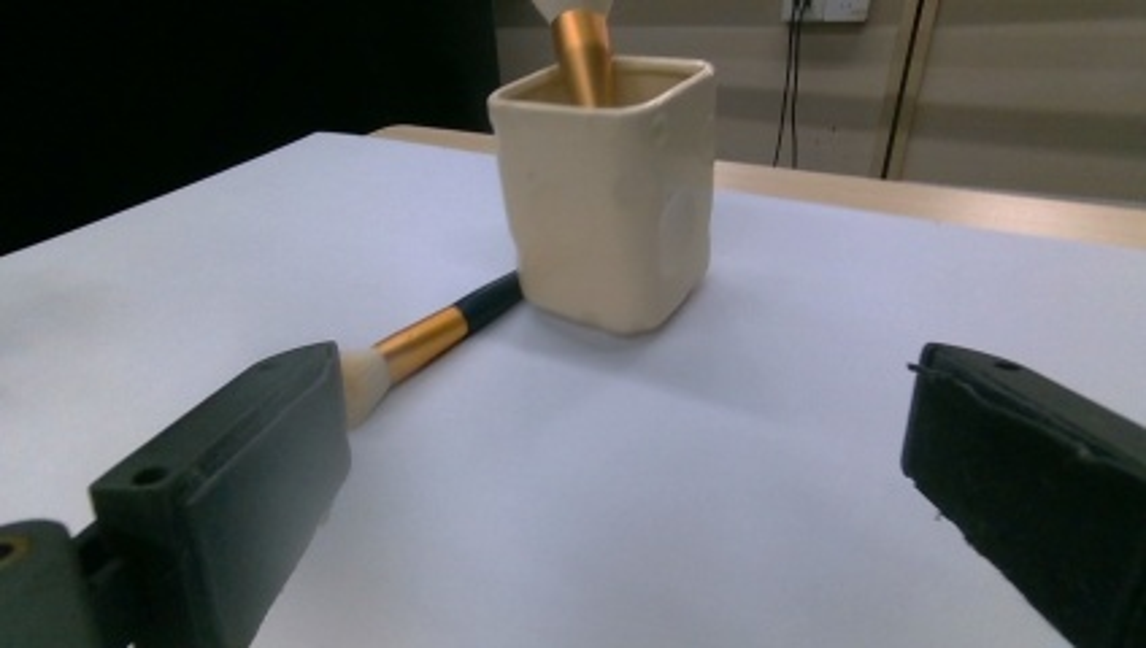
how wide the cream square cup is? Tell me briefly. Best guess: 3.8 inches.
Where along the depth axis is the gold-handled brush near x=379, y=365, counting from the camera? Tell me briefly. About 10.0 inches from the camera.
